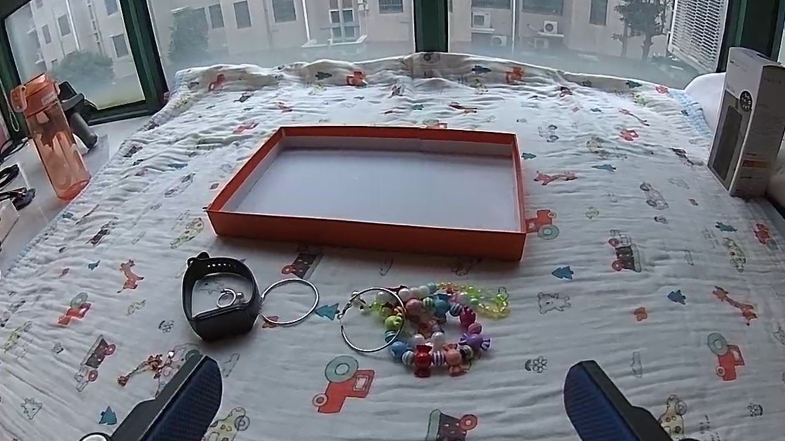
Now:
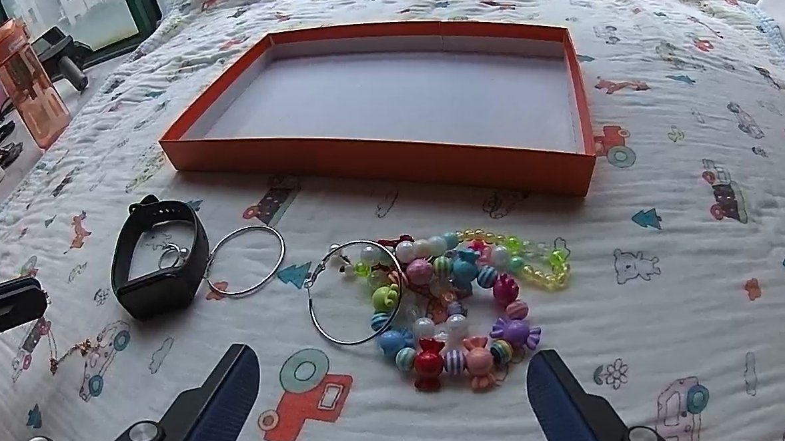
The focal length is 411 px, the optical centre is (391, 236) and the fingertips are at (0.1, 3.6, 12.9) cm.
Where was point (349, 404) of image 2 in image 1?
[373, 386]
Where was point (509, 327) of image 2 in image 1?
[470, 338]
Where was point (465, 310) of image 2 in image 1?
[442, 329]
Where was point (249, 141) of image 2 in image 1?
[279, 218]
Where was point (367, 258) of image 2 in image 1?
[379, 299]
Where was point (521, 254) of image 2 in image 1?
[476, 297]
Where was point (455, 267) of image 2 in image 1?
[435, 304]
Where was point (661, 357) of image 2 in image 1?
[568, 354]
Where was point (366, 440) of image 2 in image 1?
[386, 406]
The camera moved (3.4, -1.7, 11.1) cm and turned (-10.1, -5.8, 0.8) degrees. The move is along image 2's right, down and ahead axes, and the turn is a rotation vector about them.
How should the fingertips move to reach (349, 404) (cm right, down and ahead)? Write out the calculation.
Match in image 1: (373, 386)
Lens distortion: small
Corrected for the turn = (373, 386) rotated by (10.1, 5.8, -0.8) degrees = (416, 308)
Disparity in y = 308 − 404 = -96 px
Pixels from centre = 308 − 236 = 72 px
Depth = (focal length × move down − pixels from centre × move ahead) ÷ disparity = (411 × (-1.7) − 72 × 11.1) ÷ (-96) = (-698.7 − 799.2) ÷ (-96) = -1497.9 ÷ (-96) = 15.6 cm
Right of the camera ≈ -1.7 cm
Down from the camera ≈ 6.8 cm
From the fingertips = (right, down, depth) − fingertips = (-1.7, 6.8, 15.6) − (0.1, 3.6, 12.9) = (-1.8, 3.2, 2.7) cm
Is that point where the fingertips would close? no
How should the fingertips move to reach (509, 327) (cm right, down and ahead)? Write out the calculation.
Match in image 1: (470, 338)
Lens distortion: small
Corrected for the turn = (470, 338) rotated by (10.1, 5.8, -0.8) degrees = (512, 264)
Disparity in y = 264 − 327 = -63 px
Pixels from centre = 264 − 236 = 28 px
Depth = (focal length × move down − pixels from centre × move ahead) ÷ disparity = (411 × (-1.7) − 28 × 11.1) ÷ (-63) = (-698.7 − 310.8) ÷ (-63) = -1009.5 ÷ (-63) = 16.0 cm
Right of the camera ≈ 4.8 cm
Down from the camera ≈ 3.7 cm
From the fingertips = (right, down, depth) − fingertips = (4.8, 3.7, 16.0) − (0.1, 3.6, 12.9) = (4.7, 0.1, 3.1) cm
Is that point where the fingertips would close? no
